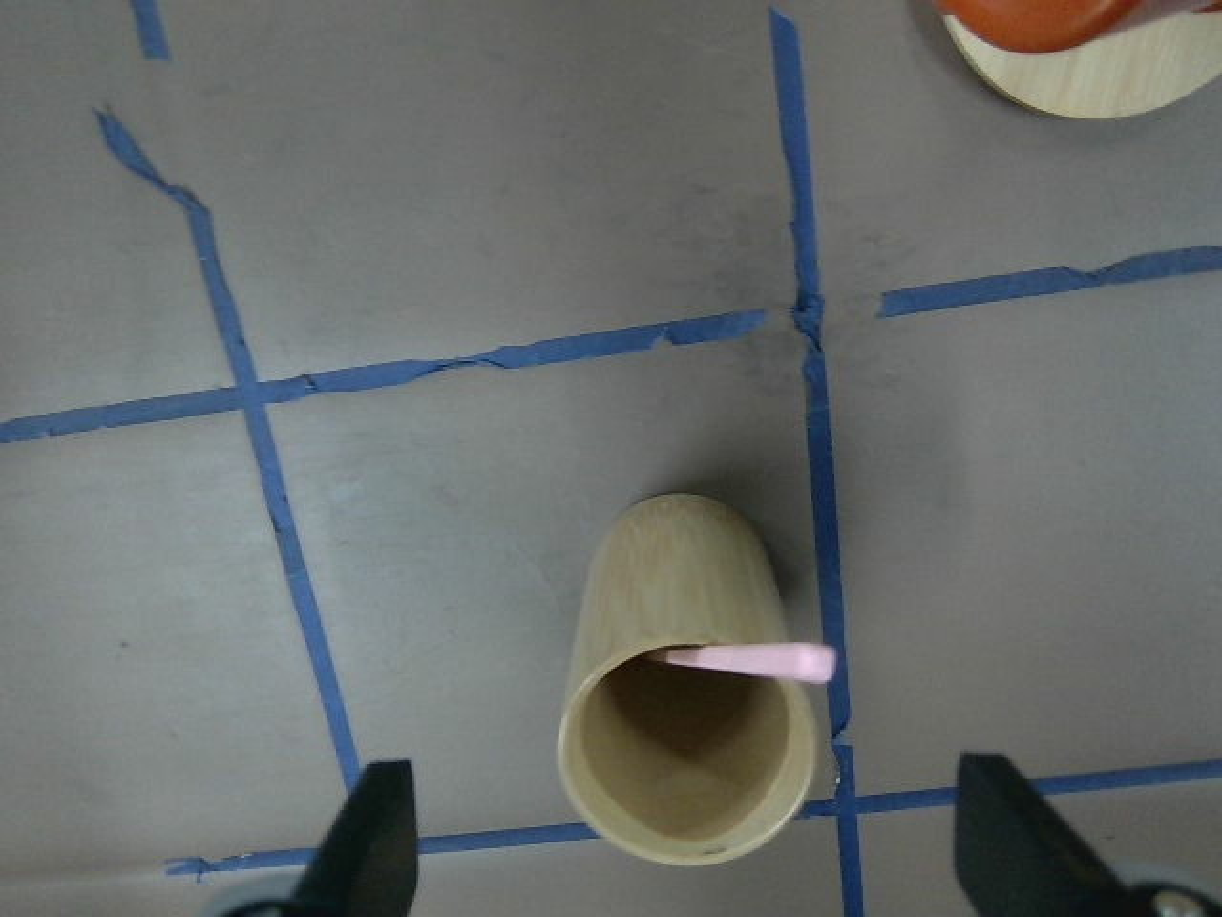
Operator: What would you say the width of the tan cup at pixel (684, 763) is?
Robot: 7.9 centimeters.
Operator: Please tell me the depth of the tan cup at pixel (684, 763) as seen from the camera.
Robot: 32.8 centimeters.
